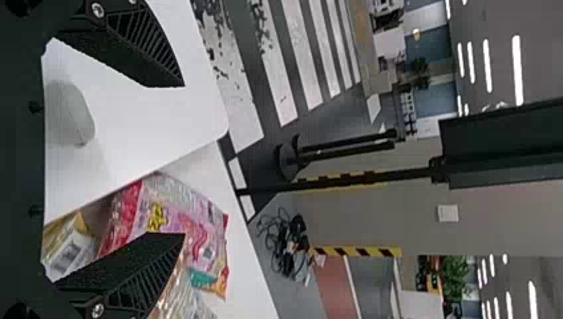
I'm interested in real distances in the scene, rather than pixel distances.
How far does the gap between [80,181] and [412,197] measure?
7.112ft

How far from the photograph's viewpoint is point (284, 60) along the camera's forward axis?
2743mm

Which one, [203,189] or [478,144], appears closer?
[203,189]

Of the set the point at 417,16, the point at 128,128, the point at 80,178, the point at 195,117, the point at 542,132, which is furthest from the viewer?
the point at 417,16

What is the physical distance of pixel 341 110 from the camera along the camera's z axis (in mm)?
4367

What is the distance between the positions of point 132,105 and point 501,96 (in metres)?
7.793

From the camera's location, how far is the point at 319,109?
3.457 m

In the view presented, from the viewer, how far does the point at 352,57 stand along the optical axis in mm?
5506

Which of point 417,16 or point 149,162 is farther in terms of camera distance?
point 417,16

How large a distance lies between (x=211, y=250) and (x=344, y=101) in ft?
14.387

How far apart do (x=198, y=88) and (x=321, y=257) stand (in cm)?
240.9

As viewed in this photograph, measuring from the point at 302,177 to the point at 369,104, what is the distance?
4.634m

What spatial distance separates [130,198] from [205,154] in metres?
0.224

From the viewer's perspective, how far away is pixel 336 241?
96.96 inches

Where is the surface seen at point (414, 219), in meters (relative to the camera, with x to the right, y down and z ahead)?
(0.967, 0.463, 2.156)

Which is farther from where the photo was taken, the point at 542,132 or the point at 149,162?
the point at 542,132

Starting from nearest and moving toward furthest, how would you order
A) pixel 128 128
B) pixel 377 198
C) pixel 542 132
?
pixel 128 128 < pixel 542 132 < pixel 377 198

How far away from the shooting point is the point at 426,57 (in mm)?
13220

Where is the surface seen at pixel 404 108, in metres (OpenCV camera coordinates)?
(5.789, -2.445, 14.084)

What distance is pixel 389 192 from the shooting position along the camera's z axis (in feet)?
7.233

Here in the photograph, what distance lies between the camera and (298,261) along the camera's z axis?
2.314 metres

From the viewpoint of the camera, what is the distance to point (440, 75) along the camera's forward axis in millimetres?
13195

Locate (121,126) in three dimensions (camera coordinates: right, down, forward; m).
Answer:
(-0.227, -0.043, 0.395)
